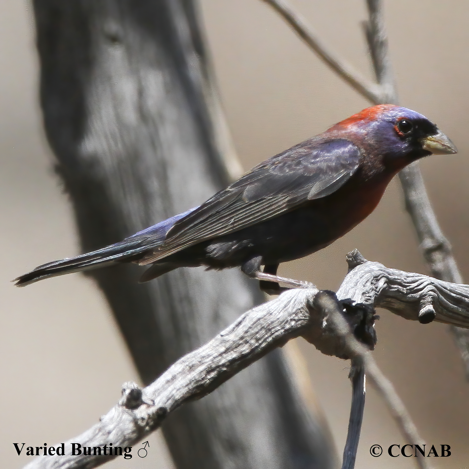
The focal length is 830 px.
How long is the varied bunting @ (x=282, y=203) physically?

4.8 inches

